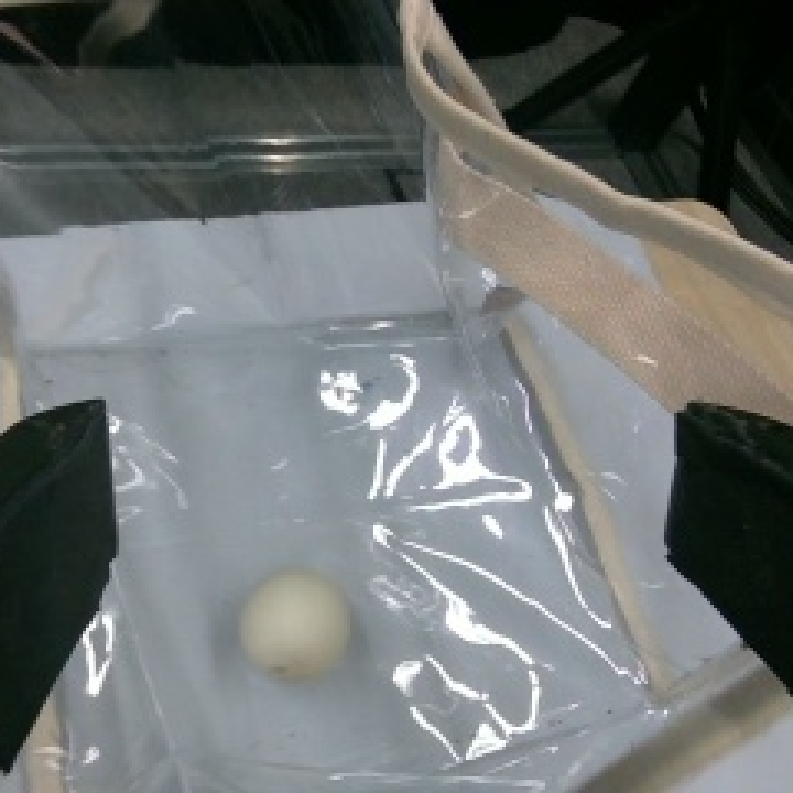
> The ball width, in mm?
43
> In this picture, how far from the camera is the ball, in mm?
281
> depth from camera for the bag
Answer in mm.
329
